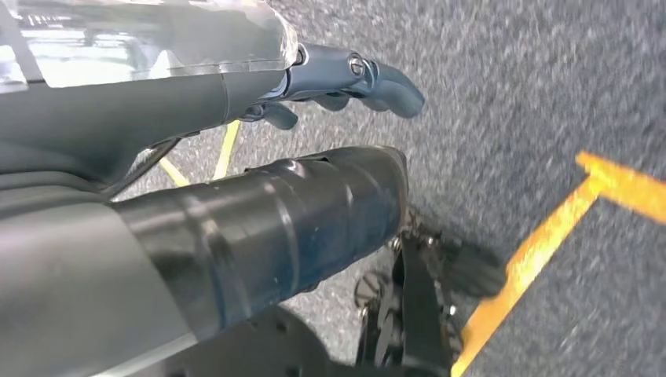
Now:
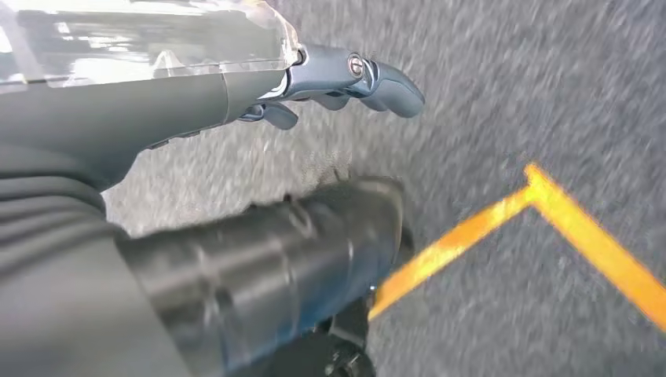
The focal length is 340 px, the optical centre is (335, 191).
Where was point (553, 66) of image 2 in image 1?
[563, 42]
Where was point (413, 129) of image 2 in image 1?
[437, 155]
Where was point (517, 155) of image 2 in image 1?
[561, 147]
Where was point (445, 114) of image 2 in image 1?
[464, 129]
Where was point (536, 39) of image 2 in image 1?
[533, 23]
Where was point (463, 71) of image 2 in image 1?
[467, 81]
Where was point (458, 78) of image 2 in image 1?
[464, 90]
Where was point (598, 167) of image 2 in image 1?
out of view
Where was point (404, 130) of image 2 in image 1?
[428, 159]
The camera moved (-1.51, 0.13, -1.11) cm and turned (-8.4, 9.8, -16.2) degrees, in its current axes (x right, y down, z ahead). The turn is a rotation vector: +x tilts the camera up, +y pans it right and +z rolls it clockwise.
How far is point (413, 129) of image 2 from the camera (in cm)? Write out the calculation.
Same point in image 1: (437, 155)
Lens distortion: small
Without the rotation = (437, 155) rotated by (8.4, -9.8, 16.2) degrees = (391, 128)
Shift in x = 391 − 413 = -22 px
Pixels from centre = 391 − 335 = 56 px
Depth = (focal length × move right − pixels from centre × move ahead) ÷ shift = (340 × (-1.51) − 56 × (-1.11)) ÷ (-22) = (-513.4 − (-62.16)) ÷ (-22) = -451.24 ÷ (-22) = 20.5 cm
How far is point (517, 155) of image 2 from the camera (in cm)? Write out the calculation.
Same point in image 1: (561, 147)
Lens distortion: small
Without the rotation = (561, 147) rotated by (8.4, -9.8, 16.2) degrees = (498, 155)
Shift in x = 498 − 517 = -19 px
Pixels from centre = 498 − 335 = 163 px
Depth = (focal length × move right − pixels from centre × move ahead) ÷ shift = (340 × (-1.51) − 163 × (-1.11)) ÷ (-19) = (-513.4 − (-180.93)) ÷ (-19) = -332.47 ÷ (-19) = 17.5 cm
